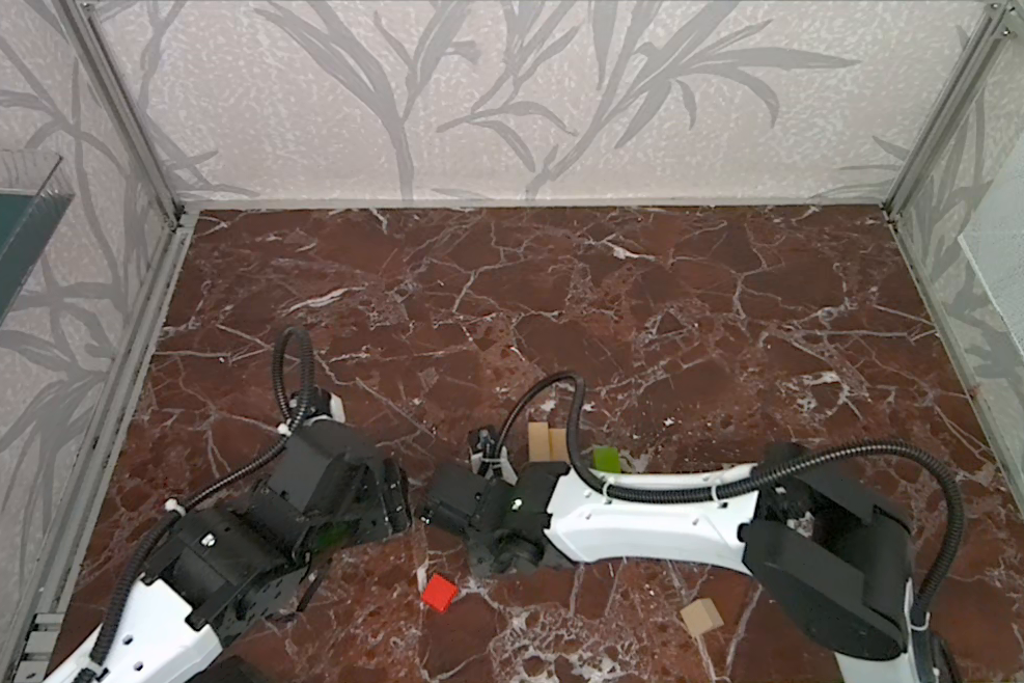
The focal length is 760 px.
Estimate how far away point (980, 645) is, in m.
0.821
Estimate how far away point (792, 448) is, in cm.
51.4
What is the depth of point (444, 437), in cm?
98.2
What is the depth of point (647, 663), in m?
0.810
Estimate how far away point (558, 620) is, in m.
0.837
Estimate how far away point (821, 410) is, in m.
1.008
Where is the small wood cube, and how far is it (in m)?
(702, 617), 0.826 m
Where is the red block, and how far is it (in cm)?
(439, 592), 84.9 cm
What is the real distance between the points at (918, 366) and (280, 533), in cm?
88.4
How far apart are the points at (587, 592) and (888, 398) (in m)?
0.489
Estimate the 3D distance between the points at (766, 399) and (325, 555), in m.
0.646
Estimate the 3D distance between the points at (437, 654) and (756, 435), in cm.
47.4
